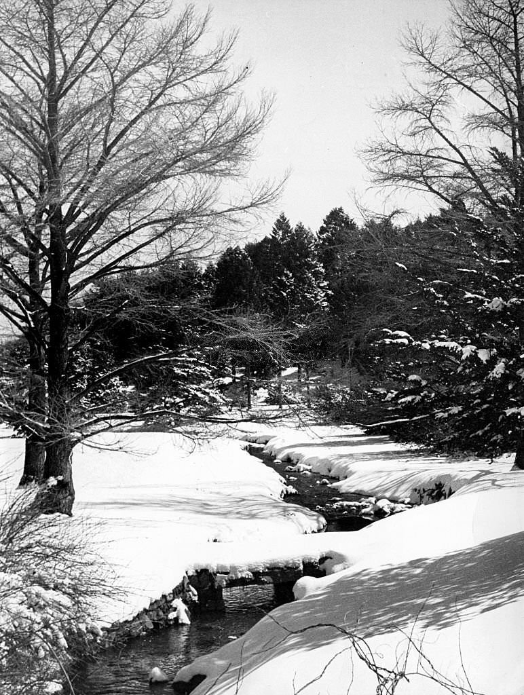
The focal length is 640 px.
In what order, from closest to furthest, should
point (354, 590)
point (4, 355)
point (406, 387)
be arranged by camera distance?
point (406, 387), point (354, 590), point (4, 355)

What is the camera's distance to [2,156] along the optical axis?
10.2 metres

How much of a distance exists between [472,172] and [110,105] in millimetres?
8606

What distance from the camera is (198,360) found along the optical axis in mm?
12023

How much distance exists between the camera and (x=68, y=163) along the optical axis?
10070 mm

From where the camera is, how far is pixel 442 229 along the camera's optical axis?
47.4ft

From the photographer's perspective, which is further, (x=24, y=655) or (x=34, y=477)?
(x=34, y=477)

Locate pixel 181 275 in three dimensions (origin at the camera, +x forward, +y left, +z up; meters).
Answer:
(13.09, 1.64, 1.46)

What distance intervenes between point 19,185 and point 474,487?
10107mm

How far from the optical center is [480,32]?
46.5 ft

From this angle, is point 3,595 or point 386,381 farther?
point 386,381

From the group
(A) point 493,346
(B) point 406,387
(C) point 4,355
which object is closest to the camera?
(A) point 493,346

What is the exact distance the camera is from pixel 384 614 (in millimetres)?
6270

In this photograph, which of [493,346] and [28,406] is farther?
[28,406]

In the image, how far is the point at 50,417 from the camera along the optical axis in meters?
8.88

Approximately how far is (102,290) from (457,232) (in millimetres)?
7536

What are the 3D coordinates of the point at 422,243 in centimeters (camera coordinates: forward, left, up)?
(1691, -424, 273)

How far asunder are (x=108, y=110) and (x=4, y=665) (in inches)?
323

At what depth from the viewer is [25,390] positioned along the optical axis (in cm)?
1105

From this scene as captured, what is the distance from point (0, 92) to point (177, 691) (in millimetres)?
8739

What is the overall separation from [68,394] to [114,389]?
6.08m

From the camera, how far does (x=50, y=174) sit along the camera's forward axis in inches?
391

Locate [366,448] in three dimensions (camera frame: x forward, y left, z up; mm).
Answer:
(24469, -4008, -3878)
